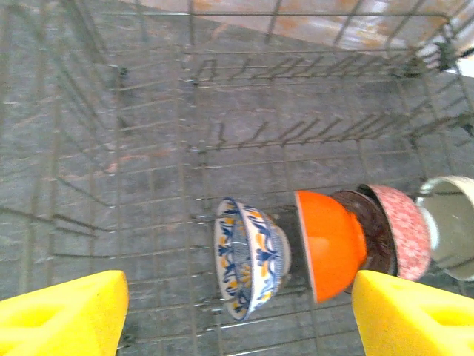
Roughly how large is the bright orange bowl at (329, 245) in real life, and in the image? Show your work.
Actual size: about 9.1 cm
Opposite edges: (326, 195), (342, 290)
Size in pixels = sqrt((342 - 326)^2 + (290 - 195)^2) = 96 px
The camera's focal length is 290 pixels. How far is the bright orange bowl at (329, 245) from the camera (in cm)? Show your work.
Distance from the camera = focal length * actual size / size in pixels = 290 * 9.1 / 96 = 27.5 cm
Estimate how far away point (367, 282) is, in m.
0.084
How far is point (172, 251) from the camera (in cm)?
36.2
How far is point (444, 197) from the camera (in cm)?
34.3
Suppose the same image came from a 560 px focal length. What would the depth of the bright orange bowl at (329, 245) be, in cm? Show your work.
Distance from the camera = focal length * actual size / size in pixels = 560 * 9.1 / 96 = 53.1 cm
